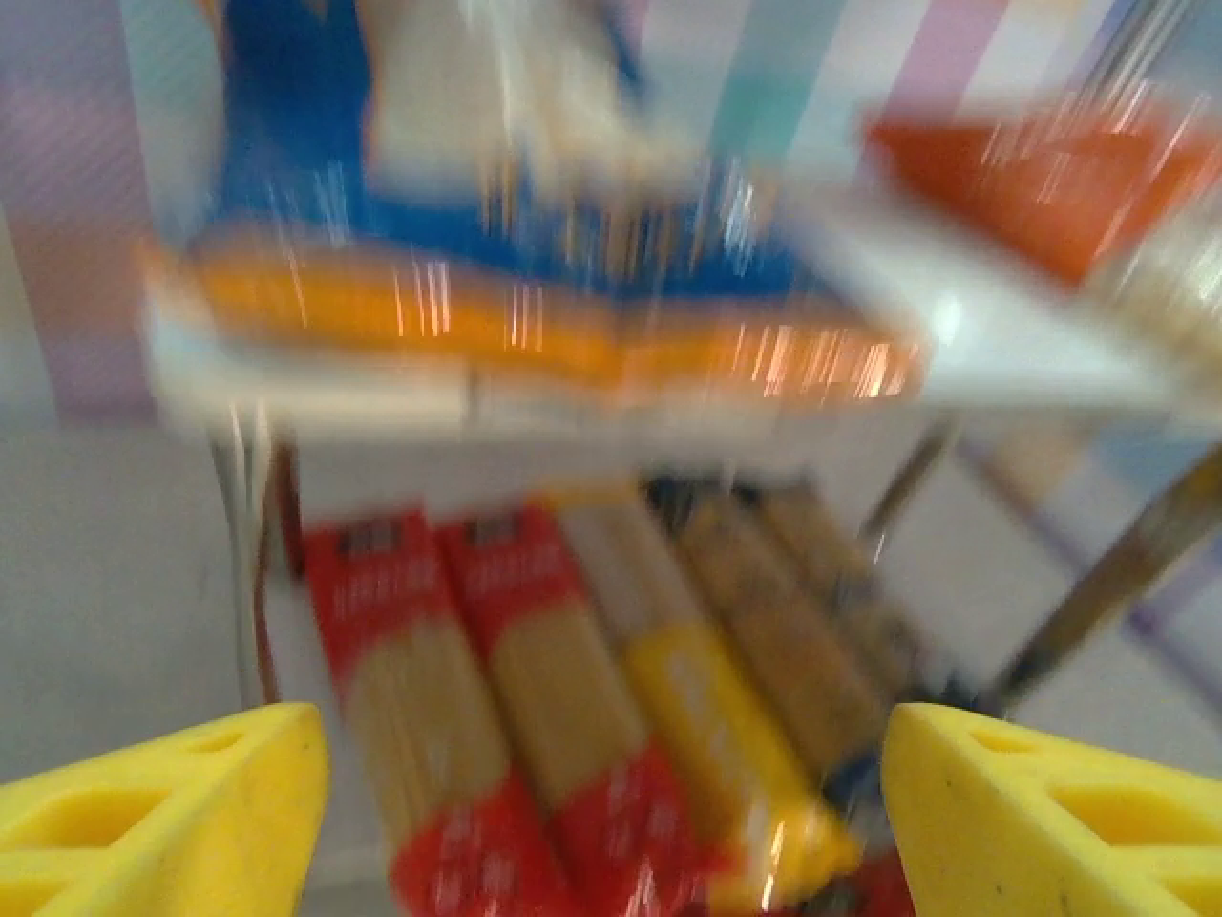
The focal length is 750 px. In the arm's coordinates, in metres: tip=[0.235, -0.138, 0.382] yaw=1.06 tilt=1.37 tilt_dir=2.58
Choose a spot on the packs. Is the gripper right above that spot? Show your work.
Packs: at (518, 709)
Spot straight below the gripper: below the picture
Error right in the picture: about 0.020 m
Error up in the picture: about 0.185 m
Picture right, in the arm's axes = (cos(yaw), sin(yaw)) = (cos(1.06), sin(1.06)) = (0.489, 0.872)
Picture up, in the arm's axes = (-sin(yaw), cos(yaw)) = (-0.872, 0.489)
Move = error right * picture right + error up * picture up = 0.020 * (0.489, 0.872) + 0.185 * (-0.872, 0.489) = (-0.152, 0.108) m
Target = tip + move = (0.235, -0.138) + (-0.152, 0.108) = (0.083, -0.030) m
Distance to move = sqrt((-0.152)^2 + 0.108^2) = 0.186 m
Lined up (within 0.02 m)? 0.186 >= 0.02, so no
